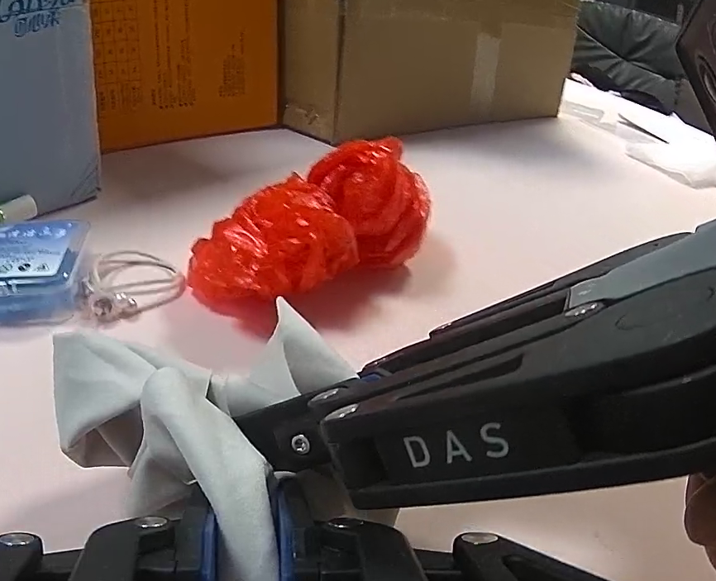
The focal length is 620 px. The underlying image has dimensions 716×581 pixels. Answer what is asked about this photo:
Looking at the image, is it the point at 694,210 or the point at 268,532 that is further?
the point at 694,210

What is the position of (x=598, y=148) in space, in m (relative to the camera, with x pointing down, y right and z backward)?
(-0.168, 0.284, -0.673)

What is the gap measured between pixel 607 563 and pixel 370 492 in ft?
0.419

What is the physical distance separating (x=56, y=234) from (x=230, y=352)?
0.389 feet

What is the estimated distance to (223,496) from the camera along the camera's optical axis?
0.121 m

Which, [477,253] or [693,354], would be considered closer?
[693,354]

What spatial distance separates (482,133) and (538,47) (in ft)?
0.522

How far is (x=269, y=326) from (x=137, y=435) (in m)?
0.136

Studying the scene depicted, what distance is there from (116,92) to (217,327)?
0.968 ft

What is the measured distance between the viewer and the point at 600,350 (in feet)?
0.279

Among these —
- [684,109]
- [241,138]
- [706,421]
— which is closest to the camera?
[706,421]

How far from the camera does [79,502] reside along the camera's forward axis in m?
0.181

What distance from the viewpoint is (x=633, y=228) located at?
0.463m

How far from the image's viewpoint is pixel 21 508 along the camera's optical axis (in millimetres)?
174

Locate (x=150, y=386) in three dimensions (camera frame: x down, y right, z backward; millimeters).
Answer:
(23, -49, -140)

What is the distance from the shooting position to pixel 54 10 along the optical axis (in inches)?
12.43

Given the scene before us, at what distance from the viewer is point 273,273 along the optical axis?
0.262m

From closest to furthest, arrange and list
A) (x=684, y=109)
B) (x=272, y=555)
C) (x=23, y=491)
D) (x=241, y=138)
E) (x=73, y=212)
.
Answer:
1. (x=272, y=555)
2. (x=23, y=491)
3. (x=73, y=212)
4. (x=241, y=138)
5. (x=684, y=109)

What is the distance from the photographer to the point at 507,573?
0.082 m

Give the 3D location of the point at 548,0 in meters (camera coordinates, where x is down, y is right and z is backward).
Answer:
(-0.345, 0.238, -0.658)

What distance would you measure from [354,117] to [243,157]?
0.108 m

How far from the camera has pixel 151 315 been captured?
28.2 centimetres

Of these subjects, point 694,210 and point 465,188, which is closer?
point 465,188
